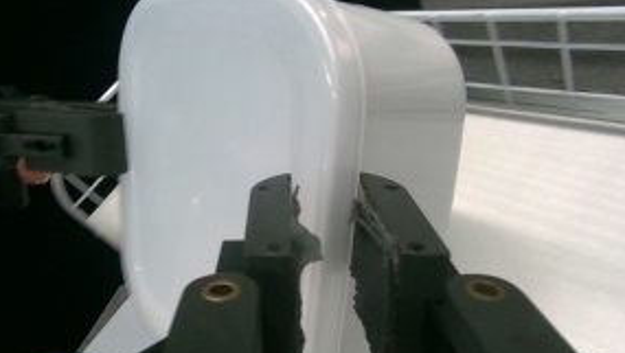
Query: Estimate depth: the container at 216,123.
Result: 0.154 meters
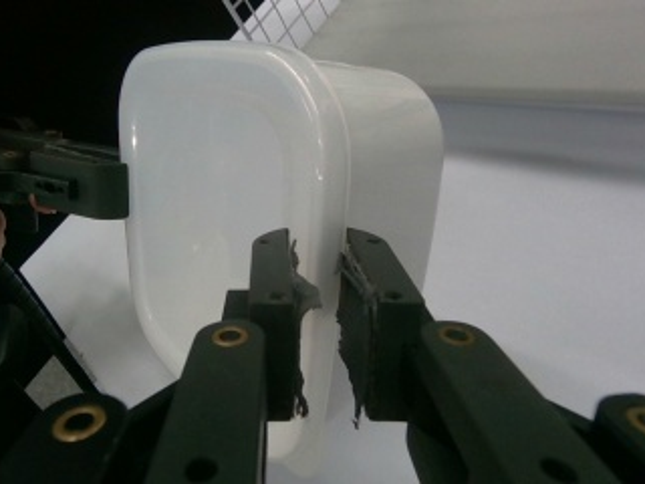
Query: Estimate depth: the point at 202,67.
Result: 0.130 meters
